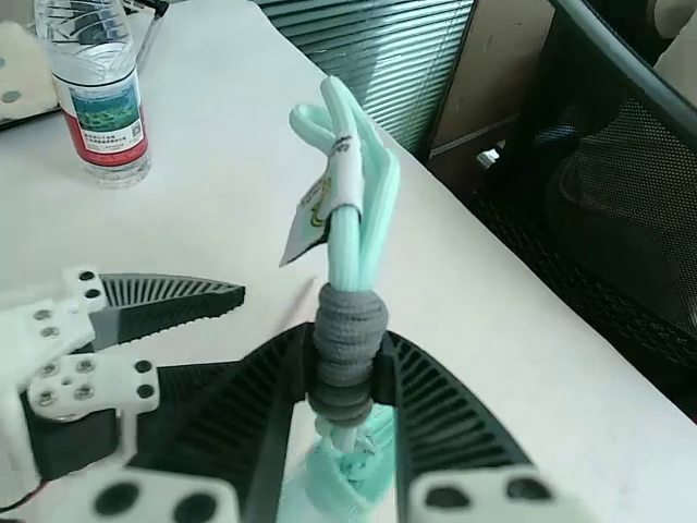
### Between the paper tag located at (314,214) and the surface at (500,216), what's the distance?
Approx. 64.2 cm.

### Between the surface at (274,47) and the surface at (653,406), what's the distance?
Approx. 61.3 cm.

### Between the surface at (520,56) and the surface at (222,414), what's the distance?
Approx. 136.1 cm.

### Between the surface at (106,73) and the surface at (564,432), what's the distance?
Approx. 47.9 cm.

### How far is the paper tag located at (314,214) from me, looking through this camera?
Approx. 14.2 cm.

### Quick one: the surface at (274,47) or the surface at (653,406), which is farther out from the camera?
The surface at (274,47).

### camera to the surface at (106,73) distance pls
Approx. 36.9 cm.

